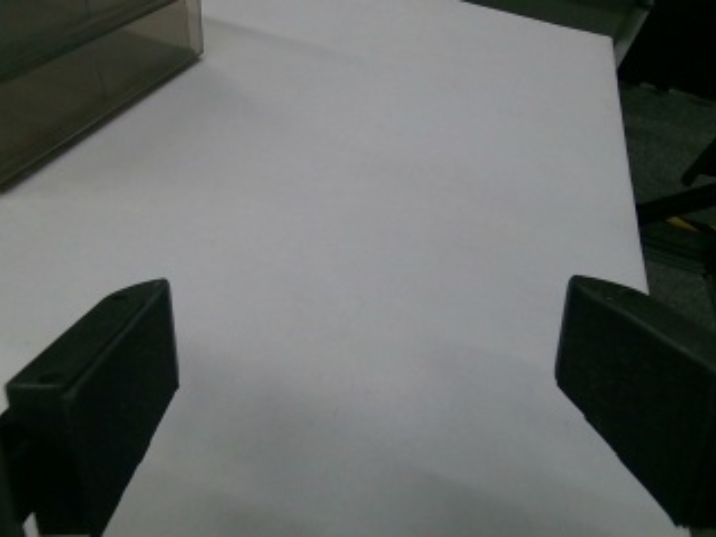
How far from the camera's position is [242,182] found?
0.185 meters

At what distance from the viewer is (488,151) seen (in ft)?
0.744

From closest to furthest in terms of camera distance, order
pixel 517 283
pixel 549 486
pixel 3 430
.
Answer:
pixel 3 430
pixel 549 486
pixel 517 283

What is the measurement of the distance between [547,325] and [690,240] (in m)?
1.348

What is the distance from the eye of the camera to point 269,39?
0.279 meters

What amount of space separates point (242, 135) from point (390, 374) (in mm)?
127

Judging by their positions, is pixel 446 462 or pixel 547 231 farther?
pixel 547 231

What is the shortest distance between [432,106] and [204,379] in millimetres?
184

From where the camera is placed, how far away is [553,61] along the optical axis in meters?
0.315

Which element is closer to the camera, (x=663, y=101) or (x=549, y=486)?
(x=549, y=486)

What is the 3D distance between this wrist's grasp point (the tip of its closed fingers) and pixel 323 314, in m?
0.038

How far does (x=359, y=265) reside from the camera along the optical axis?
6.47 inches

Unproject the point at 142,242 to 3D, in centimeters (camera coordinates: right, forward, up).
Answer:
(-7.1, 15.6, 0.8)

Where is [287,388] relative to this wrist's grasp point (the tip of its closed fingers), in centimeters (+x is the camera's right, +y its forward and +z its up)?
(-2.0, 1.7, -2.6)

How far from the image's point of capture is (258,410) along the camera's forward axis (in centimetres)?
12.4

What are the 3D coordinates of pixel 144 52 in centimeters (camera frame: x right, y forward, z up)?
(-9.3, 20.6, 9.4)

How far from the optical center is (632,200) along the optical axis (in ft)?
0.711

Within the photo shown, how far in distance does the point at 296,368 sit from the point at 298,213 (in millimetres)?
64

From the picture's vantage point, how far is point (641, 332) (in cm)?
7.6

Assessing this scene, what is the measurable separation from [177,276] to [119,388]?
84 mm

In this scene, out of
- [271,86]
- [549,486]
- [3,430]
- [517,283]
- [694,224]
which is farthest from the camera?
[694,224]

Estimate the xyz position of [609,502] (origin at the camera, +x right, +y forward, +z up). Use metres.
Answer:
(0.062, 0.123, -0.057)

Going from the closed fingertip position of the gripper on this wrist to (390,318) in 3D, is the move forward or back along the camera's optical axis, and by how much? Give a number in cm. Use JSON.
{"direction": "forward", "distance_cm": 3.8}

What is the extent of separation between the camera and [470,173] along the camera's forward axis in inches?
8.36

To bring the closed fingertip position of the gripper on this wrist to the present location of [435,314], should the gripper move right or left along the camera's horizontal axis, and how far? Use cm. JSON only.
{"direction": "right", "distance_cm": 2.3}

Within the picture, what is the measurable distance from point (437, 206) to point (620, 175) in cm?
9.8

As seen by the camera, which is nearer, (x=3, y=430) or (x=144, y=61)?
(x=3, y=430)
